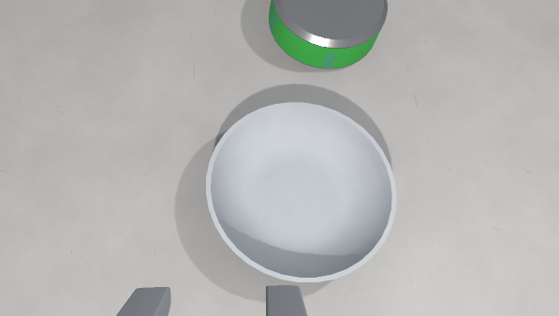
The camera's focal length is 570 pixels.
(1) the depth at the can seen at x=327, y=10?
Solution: 408mm
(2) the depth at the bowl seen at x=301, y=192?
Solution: 383mm
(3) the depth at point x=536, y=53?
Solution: 463mm
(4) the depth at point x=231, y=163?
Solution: 374mm
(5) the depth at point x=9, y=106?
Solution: 384mm
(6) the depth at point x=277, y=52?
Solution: 430mm
